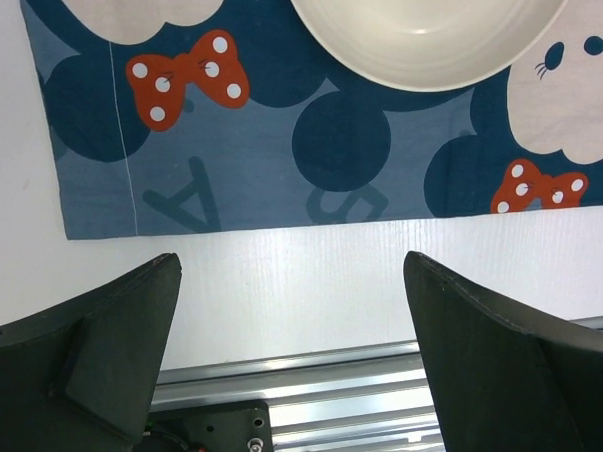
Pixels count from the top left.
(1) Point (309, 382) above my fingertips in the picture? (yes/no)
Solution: No.
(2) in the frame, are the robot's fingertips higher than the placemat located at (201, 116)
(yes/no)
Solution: No.
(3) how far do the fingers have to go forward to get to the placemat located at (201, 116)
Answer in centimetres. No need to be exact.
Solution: 14
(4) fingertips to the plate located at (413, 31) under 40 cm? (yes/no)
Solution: Yes.
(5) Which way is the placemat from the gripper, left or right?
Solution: left
